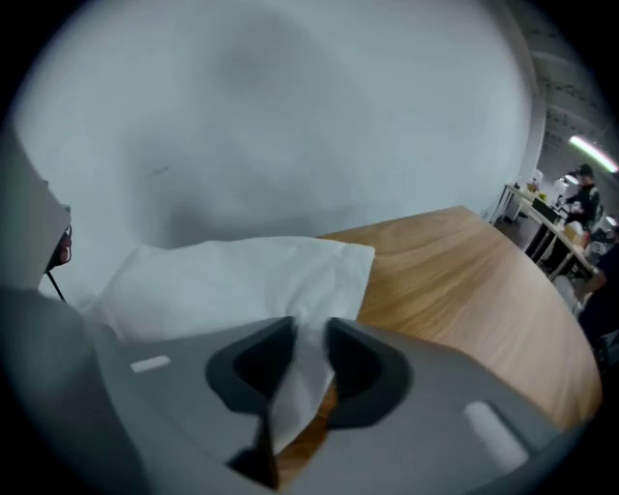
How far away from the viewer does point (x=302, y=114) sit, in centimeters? 34.2 centimeters from the camera.
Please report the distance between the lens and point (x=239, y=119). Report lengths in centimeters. Estimated at 30.5 centimeters.
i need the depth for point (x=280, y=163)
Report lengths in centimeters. 42.2 centimeters from the camera.
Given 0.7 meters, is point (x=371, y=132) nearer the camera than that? Yes.
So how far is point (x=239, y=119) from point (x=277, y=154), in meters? That's roughly 0.152 meters.
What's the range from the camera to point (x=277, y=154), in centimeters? I'd say 39.9 centimeters.
